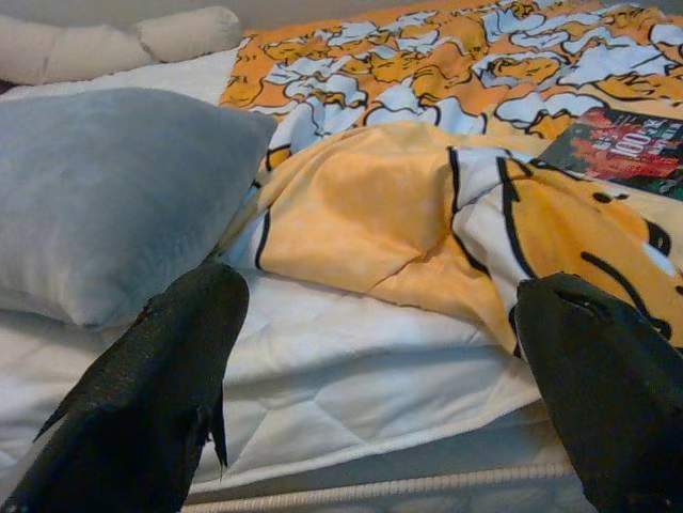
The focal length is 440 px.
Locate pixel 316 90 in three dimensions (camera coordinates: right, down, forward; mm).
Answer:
(-46, -278, 718)

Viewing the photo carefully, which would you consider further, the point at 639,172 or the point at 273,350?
the point at 639,172

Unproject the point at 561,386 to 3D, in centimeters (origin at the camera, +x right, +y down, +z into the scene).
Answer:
(4.1, 2.4, 8.3)

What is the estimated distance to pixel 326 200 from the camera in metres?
0.40

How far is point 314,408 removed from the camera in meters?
0.32

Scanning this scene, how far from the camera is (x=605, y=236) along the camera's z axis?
268 mm

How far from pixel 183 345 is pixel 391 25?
46.50 inches

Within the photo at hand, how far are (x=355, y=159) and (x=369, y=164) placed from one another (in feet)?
0.09

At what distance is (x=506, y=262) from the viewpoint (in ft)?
0.88

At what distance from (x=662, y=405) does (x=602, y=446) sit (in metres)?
0.01

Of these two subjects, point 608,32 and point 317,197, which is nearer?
point 317,197

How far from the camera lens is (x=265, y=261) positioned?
38.1cm

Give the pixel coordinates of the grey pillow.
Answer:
[107, 192]

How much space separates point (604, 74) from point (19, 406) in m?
0.77

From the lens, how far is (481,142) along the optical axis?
0.47m

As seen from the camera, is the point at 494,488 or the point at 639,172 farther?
the point at 639,172

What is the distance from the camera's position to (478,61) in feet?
2.54

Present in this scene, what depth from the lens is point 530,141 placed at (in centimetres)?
47.8

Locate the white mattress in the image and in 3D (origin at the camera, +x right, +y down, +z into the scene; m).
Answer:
(351,352), at (0.005, 0.065, 0.317)
